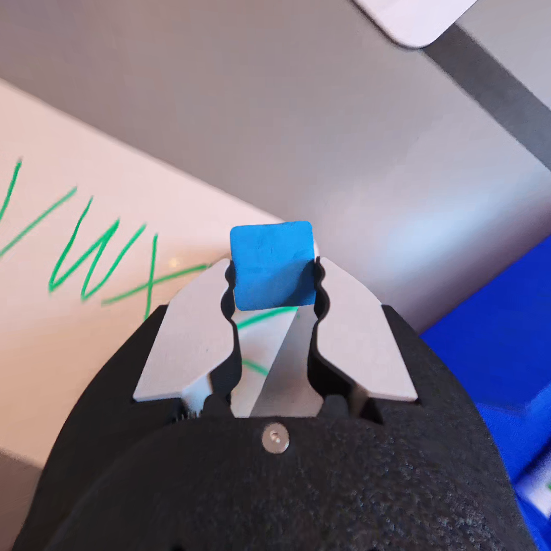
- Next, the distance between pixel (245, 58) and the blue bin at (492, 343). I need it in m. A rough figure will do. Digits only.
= 0.27
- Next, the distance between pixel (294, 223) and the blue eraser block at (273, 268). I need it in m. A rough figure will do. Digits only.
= 0.03
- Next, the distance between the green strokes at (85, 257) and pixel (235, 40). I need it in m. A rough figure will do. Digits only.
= 0.21
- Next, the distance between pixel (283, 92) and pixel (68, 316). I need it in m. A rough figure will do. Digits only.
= 0.24
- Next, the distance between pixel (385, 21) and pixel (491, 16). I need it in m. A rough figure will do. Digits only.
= 0.11
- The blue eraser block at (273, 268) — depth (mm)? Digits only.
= 133
